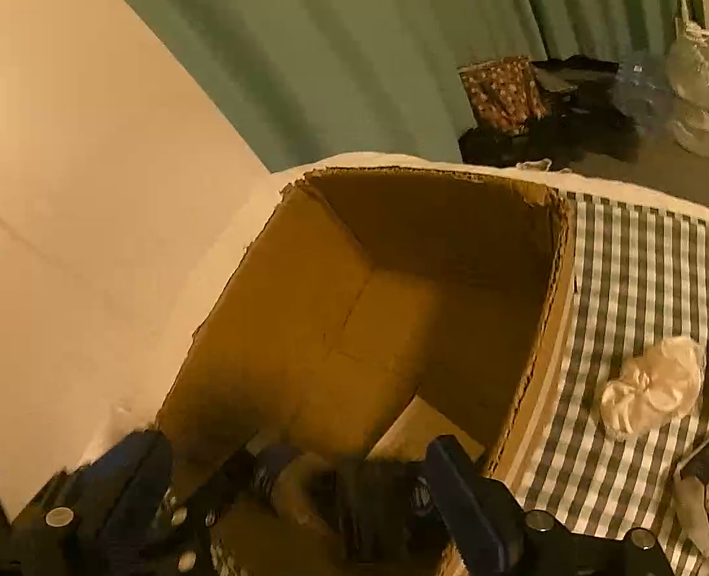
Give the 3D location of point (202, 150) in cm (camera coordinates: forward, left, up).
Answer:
(52.6, 21.3, 20.3)

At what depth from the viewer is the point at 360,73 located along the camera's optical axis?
78.5cm

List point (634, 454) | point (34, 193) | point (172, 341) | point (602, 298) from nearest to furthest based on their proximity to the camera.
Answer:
1. point (634, 454)
2. point (602, 298)
3. point (34, 193)
4. point (172, 341)

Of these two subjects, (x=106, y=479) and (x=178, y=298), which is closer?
(x=106, y=479)

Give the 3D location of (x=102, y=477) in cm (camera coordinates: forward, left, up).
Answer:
(7.1, 5.7, -4.3)

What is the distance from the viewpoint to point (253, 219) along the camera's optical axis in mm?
579

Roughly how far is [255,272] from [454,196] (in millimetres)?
156

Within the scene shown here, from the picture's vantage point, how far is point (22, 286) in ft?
1.22

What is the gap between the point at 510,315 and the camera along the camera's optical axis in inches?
12.41

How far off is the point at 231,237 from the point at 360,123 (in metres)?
0.42

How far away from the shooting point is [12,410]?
1.236ft

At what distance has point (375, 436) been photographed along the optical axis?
1.030 feet

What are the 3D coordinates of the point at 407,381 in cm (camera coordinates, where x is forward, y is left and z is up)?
(32.8, -4.5, -7.8)

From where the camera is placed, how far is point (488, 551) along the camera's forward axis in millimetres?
67

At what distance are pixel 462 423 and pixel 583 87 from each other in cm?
161.7

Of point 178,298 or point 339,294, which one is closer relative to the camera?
point 339,294

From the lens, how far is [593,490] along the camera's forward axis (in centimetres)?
21.8

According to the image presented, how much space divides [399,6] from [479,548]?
109.9cm

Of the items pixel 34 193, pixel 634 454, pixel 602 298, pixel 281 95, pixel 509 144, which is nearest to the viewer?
pixel 634 454

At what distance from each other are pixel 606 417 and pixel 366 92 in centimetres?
78.9

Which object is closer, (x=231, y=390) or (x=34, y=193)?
(x=231, y=390)

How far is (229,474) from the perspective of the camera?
0.28 metres

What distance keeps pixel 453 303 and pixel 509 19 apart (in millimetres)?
1695
